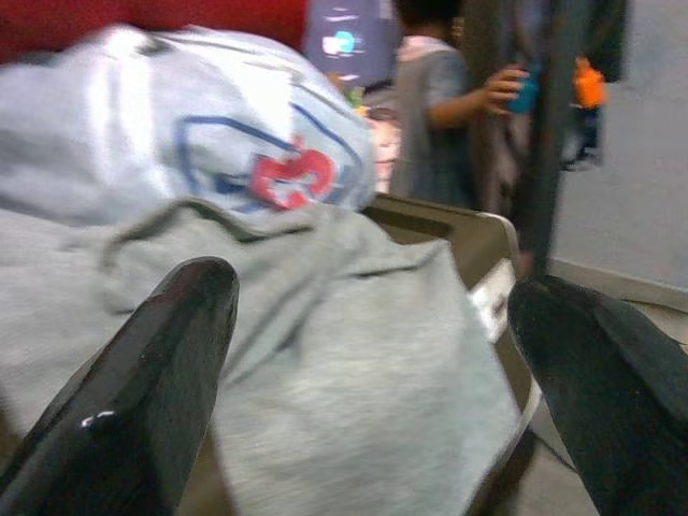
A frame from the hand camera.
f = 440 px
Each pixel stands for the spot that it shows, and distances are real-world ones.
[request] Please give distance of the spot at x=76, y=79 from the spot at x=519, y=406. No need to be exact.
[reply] About 0.47 m.
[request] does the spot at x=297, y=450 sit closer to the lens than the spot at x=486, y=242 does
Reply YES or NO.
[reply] YES.
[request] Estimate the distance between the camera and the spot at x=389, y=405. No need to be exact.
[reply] Approximately 0.23 m.
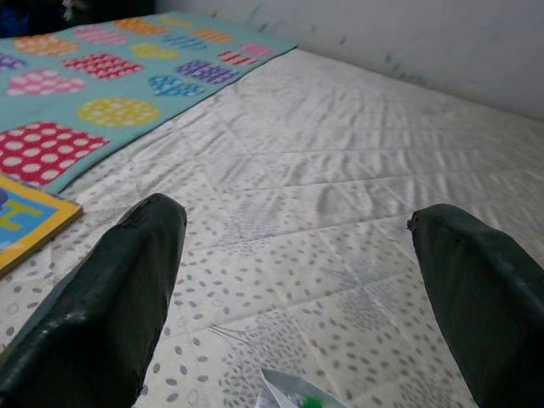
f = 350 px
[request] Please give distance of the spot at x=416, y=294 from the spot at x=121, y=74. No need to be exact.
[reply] About 0.75 m.
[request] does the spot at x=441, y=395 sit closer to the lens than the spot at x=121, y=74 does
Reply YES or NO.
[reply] YES.
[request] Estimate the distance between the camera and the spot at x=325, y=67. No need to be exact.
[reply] Approximately 1.21 m.
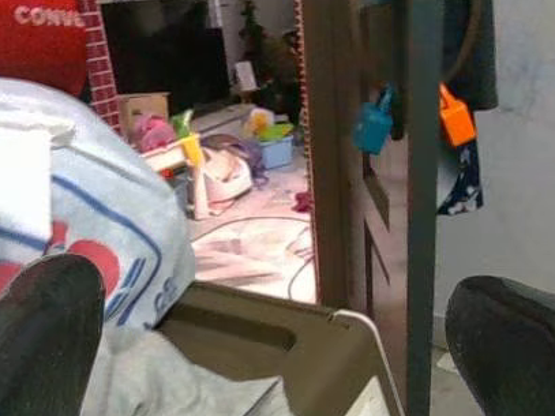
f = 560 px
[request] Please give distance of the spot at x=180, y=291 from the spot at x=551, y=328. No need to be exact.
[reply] About 0.36 m.
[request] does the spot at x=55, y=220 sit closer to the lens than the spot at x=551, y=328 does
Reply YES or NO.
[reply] NO.
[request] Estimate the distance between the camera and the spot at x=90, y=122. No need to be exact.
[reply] Approximately 0.41 m.
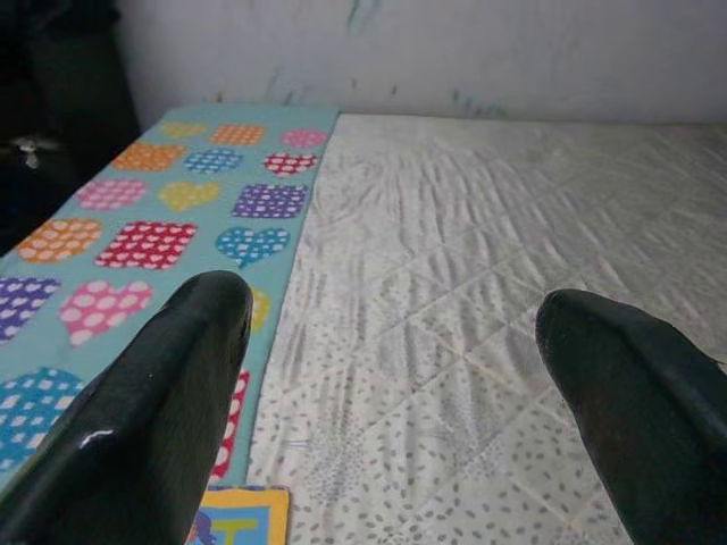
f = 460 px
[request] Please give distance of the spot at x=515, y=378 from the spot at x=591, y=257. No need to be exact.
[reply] About 0.34 m.
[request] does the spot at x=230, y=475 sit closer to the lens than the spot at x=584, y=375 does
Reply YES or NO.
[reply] NO.
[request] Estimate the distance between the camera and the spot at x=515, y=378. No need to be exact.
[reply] Approximately 0.57 m.
